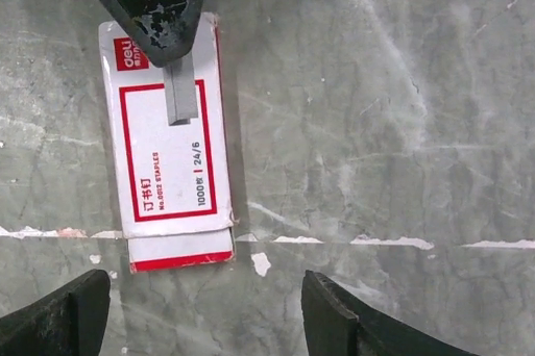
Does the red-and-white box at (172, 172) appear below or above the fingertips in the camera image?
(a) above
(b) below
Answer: a
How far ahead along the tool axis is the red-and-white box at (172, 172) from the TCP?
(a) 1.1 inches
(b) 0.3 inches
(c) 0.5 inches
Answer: a
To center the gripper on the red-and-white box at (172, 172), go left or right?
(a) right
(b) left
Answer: b
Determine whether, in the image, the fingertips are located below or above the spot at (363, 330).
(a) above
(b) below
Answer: a
